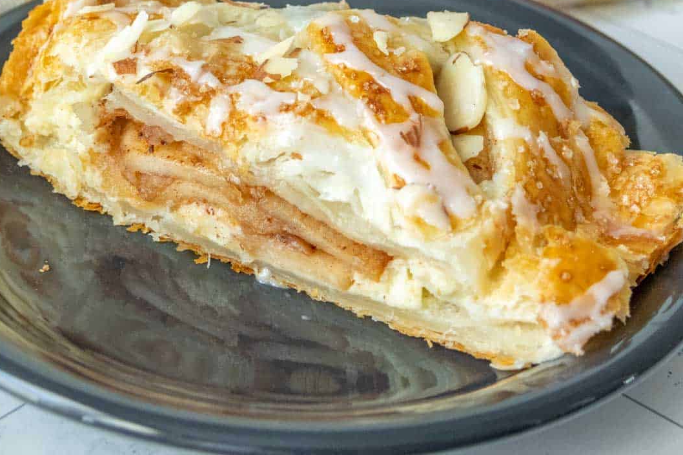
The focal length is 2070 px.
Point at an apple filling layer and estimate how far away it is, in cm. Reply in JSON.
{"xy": [229, 205], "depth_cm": 43.9}
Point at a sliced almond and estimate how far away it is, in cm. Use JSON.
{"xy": [461, 93], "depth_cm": 43.6}
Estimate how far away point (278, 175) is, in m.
0.428
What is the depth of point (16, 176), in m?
0.455
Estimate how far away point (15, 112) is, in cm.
46.0
